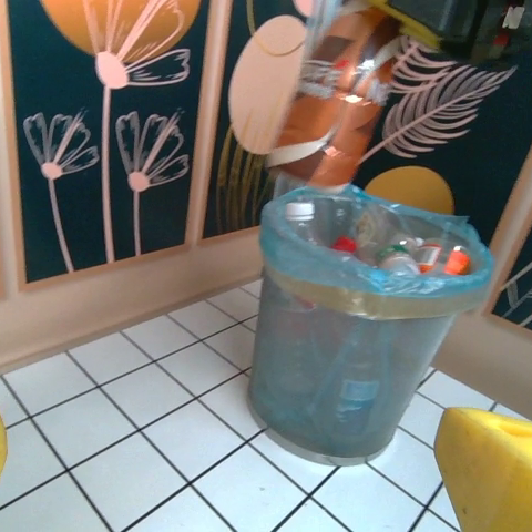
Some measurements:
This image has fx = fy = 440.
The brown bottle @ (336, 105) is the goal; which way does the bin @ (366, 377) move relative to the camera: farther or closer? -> closer
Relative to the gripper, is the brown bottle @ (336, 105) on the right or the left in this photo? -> right
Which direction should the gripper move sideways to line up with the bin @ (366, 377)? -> right
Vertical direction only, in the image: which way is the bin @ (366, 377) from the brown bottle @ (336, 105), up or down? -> down
